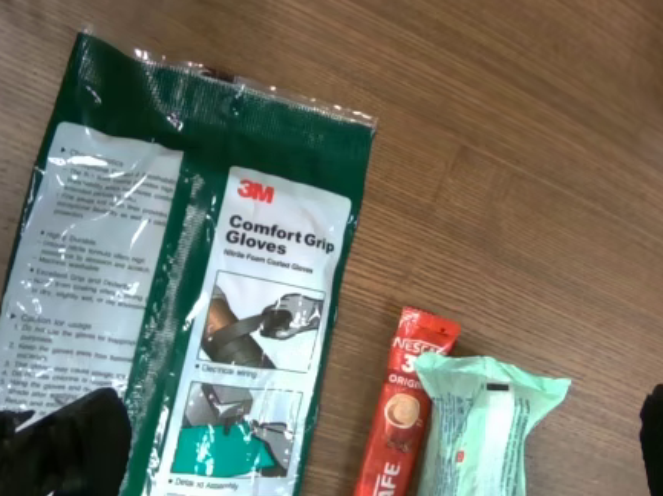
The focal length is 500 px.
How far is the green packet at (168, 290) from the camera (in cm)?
20.2
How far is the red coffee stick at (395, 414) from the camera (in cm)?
24.5
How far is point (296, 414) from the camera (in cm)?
22.7
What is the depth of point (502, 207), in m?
0.282
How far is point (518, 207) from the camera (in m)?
0.286
